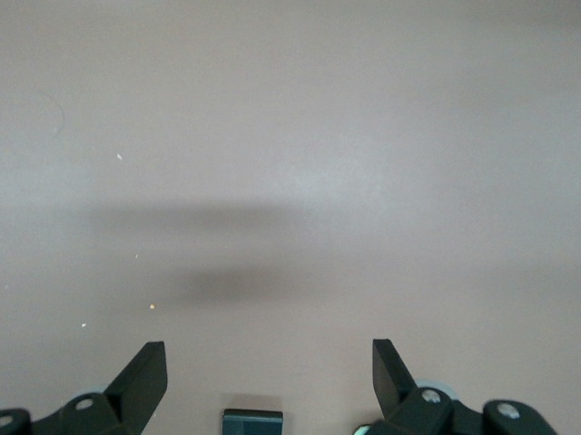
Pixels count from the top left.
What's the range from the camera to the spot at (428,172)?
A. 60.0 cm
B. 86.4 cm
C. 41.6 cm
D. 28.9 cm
C
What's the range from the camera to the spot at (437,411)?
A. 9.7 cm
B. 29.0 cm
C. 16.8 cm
A
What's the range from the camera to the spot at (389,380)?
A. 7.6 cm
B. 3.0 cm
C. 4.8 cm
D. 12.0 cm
D
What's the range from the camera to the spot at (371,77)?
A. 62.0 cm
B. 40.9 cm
B
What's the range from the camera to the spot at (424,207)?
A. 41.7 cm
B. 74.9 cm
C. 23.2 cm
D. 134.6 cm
A
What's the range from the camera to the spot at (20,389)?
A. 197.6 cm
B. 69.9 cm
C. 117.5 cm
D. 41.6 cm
D
